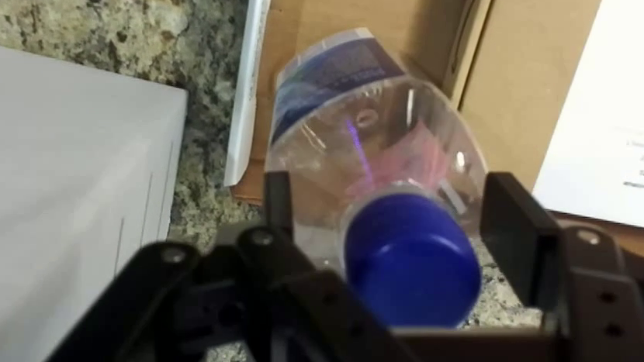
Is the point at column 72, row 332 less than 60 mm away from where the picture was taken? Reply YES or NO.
NO
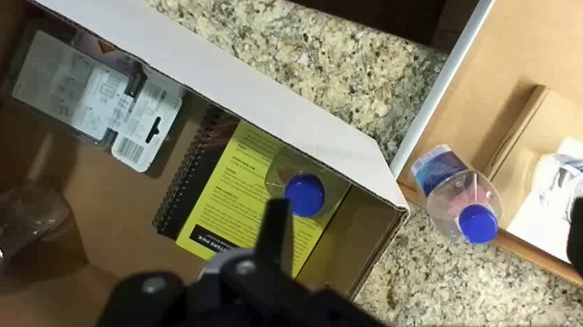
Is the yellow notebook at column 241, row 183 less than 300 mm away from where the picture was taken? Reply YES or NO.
NO
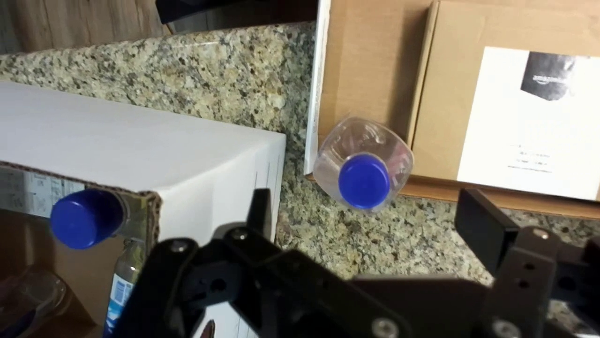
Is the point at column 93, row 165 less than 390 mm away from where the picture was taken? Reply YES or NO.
YES
